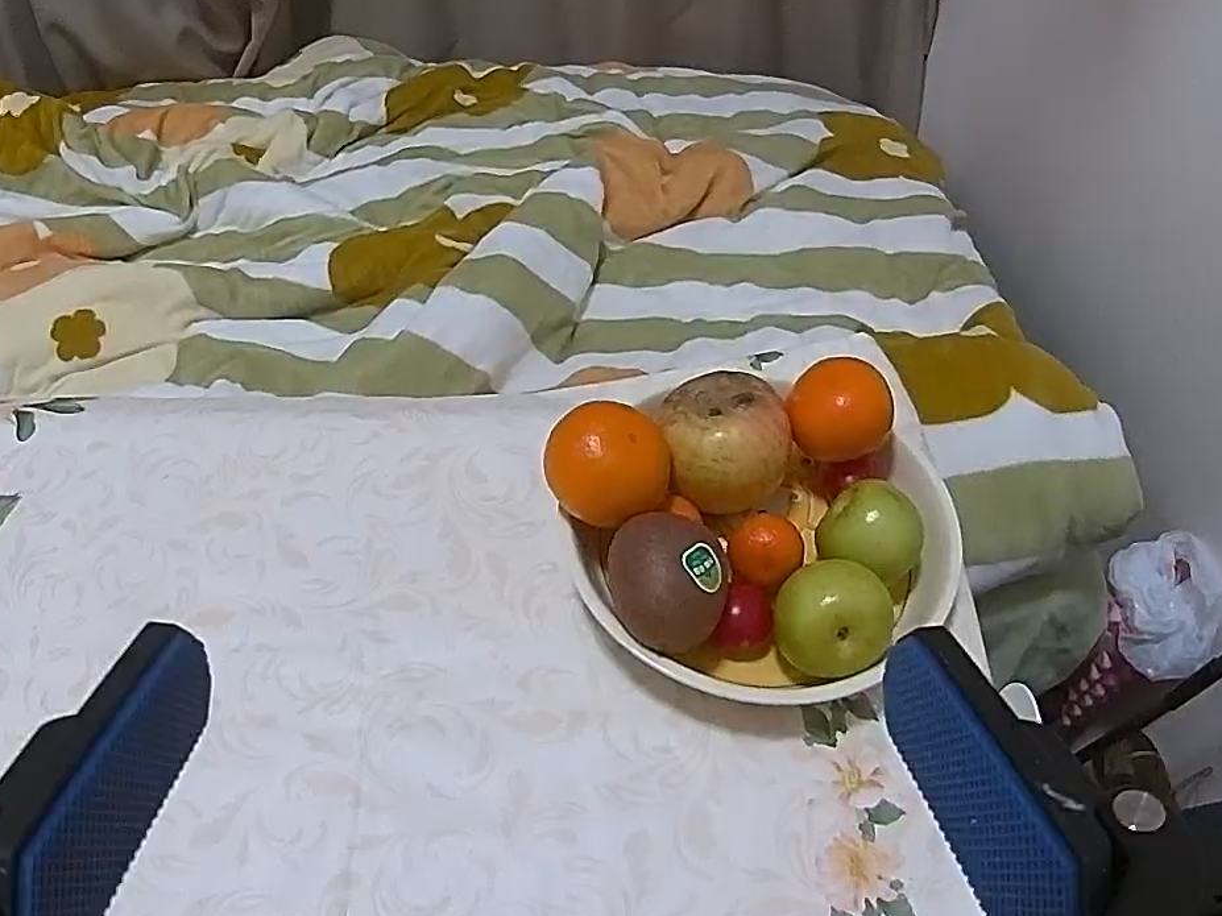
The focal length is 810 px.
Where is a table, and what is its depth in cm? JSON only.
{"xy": [406, 824], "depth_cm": 30.6}
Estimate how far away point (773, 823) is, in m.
0.300
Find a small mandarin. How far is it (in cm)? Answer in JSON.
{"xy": [767, 546], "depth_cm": 35.7}
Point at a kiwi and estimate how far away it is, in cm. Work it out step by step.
Pixel: (665, 580)
Endpoints: (608, 547), (722, 613)
Apparent size = √((722 - 608)² + (613 - 547)²) = 132 px
True size ≈ 5.6 cm
Depth = focal length × true size / apparent size = 810 × 5.6 / 132 = 34.4 cm
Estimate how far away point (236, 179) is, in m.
0.972
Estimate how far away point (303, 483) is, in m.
0.441
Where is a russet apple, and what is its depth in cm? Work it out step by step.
Pixel: (723, 439)
Endpoints: (707, 375), (747, 510)
Apparent size = √((747 - 707)² + (510 - 375)²) = 141 px
True size ≈ 7.0 cm
Depth = focal length × true size / apparent size = 810 × 7.0 / 141 = 40.2 cm
